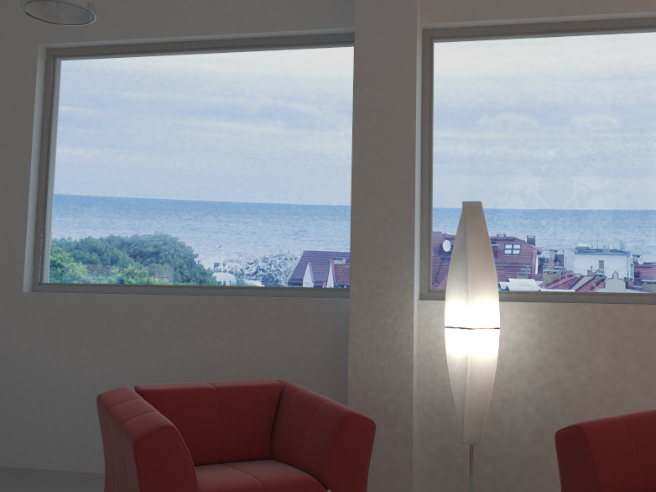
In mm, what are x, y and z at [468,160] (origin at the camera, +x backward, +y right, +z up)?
(-4804, 917, 555)

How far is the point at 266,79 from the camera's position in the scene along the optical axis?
517 cm

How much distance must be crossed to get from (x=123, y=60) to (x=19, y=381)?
239cm

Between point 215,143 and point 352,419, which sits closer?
point 352,419

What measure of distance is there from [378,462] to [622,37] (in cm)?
305

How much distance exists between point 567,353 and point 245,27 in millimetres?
3018

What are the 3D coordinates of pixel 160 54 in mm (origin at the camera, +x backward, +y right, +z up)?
(-5378, -1208, 1386)

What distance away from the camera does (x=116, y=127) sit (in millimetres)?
5422

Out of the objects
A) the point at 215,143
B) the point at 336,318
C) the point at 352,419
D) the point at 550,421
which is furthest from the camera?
the point at 215,143

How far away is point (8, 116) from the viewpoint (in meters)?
5.49

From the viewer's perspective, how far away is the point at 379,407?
4.52 m

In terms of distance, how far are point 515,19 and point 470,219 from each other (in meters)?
1.42

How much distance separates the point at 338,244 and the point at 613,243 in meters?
1.76

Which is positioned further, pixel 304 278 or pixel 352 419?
pixel 304 278

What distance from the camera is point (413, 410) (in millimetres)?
4511

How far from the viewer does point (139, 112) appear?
5.39m

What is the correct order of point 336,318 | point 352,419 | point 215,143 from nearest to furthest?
point 352,419
point 336,318
point 215,143

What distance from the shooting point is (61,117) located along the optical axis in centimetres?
553

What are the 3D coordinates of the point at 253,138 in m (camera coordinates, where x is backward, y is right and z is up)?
(-5.17, -0.51, 0.75)

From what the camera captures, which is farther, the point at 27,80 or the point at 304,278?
the point at 27,80

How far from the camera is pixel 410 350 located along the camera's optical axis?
4491 millimetres

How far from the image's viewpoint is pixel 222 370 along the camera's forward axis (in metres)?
4.98

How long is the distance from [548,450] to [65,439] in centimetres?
320
